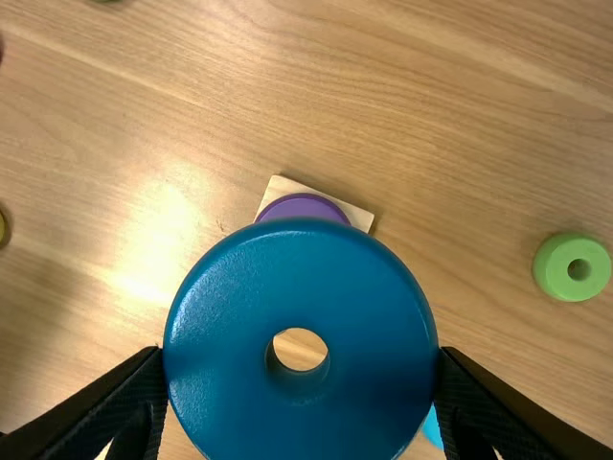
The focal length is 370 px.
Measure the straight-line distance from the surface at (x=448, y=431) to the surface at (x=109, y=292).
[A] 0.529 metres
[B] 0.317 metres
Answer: [B] 0.317 metres
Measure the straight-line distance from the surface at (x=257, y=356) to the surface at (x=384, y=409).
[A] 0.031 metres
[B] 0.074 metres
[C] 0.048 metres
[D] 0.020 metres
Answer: [A] 0.031 metres
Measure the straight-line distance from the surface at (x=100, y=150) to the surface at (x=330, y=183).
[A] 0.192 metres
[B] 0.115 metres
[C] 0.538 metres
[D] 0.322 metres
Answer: [A] 0.192 metres
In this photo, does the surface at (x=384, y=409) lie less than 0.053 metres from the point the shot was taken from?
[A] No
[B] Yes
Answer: [A] No
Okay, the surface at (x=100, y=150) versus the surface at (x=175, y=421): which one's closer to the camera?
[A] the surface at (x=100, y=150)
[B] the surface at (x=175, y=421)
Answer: [B] the surface at (x=175, y=421)
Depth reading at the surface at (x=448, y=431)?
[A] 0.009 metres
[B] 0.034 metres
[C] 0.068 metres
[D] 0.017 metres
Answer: [C] 0.068 metres
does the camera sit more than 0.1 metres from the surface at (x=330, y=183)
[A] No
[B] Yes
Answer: [B] Yes
